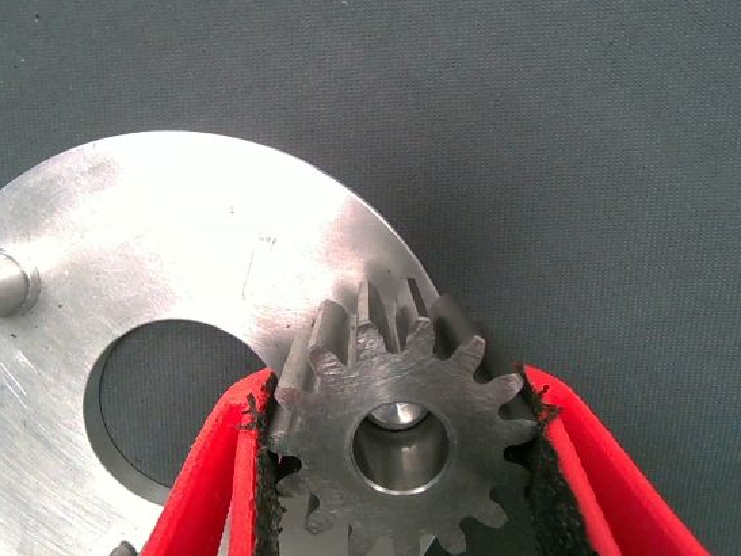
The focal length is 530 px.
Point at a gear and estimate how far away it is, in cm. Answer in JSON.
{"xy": [394, 429], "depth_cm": 8.8}
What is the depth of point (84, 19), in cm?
11.3
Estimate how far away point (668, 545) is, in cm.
6.1
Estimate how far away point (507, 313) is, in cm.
12.2
